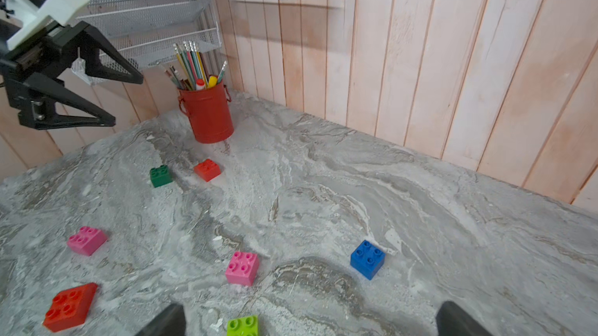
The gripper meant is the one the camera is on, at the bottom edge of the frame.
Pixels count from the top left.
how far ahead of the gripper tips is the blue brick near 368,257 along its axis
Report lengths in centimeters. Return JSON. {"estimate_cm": 19}
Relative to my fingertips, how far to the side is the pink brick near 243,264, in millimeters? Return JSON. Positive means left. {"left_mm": 93}
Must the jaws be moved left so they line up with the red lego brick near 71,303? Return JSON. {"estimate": true}
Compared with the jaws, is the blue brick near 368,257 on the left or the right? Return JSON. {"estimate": "right"}
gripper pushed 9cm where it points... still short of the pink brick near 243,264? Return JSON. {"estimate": true}
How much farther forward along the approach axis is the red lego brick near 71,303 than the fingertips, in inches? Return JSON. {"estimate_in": 6}
